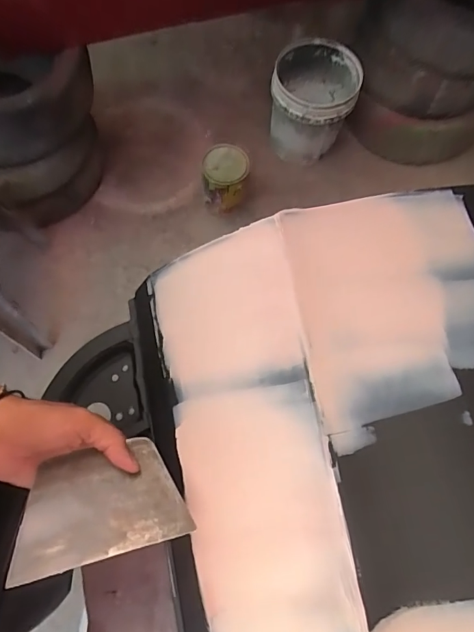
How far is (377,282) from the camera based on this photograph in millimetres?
439

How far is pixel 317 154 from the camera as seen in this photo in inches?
63.39

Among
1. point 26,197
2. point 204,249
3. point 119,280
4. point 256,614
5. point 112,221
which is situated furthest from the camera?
point 112,221

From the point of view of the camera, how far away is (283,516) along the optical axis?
0.383 meters

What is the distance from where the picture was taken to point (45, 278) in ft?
4.892

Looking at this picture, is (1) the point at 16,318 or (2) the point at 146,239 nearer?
(1) the point at 16,318

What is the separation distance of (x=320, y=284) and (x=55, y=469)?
1.016 feet

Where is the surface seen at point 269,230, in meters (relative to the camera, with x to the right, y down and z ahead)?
(0.036, -0.093, 0.461)

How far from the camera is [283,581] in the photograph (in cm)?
36.7

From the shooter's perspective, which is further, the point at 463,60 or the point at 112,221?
the point at 112,221

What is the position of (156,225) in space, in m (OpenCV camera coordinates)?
(-0.328, -0.372, 1.738)

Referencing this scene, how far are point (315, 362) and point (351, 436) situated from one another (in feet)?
0.251

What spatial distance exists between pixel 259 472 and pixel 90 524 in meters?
0.153

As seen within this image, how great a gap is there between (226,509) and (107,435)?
132mm

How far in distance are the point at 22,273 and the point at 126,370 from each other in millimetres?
1167

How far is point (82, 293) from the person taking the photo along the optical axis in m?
1.528

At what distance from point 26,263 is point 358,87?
49.27 inches

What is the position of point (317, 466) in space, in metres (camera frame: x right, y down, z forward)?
(0.073, 0.138, 0.387)

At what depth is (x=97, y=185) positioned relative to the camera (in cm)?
155.3

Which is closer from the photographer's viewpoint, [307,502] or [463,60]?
[307,502]

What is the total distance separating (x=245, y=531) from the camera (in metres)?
0.389

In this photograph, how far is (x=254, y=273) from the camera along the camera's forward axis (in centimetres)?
45.2

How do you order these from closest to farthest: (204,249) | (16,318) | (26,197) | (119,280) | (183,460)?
(183,460) → (204,249) → (16,318) → (26,197) → (119,280)
